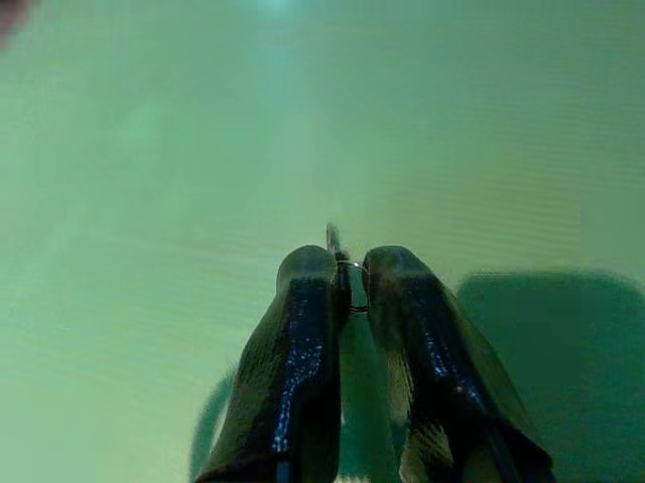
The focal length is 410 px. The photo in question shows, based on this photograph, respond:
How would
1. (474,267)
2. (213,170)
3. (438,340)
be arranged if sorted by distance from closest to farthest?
(438,340), (474,267), (213,170)

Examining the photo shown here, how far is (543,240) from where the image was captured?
108mm

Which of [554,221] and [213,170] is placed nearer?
[554,221]

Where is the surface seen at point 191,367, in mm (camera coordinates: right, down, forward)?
(-37, 36, 113)

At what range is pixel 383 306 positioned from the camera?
8.0 centimetres

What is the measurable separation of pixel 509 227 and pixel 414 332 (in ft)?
0.20

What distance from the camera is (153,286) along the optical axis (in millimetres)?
128

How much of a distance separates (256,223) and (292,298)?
0.06 meters

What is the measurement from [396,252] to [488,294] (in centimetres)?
3.0

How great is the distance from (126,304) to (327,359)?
0.09 meters

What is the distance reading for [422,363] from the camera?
0.06 meters

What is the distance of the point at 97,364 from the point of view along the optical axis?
0.395 feet

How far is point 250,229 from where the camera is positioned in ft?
0.42

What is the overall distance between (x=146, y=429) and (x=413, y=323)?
83 millimetres

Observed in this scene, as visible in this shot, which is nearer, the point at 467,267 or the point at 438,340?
the point at 438,340

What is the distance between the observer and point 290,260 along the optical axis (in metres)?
0.09

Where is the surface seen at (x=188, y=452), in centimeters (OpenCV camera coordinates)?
(-3.5, 5.5, 10.3)

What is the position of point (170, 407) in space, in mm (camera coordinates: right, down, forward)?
(-42, 46, 110)

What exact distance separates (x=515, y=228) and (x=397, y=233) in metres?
0.03

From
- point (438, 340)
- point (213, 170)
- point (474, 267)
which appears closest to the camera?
point (438, 340)

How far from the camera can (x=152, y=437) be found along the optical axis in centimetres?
10.7

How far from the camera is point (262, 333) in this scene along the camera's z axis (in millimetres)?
70

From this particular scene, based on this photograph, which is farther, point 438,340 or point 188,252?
point 188,252
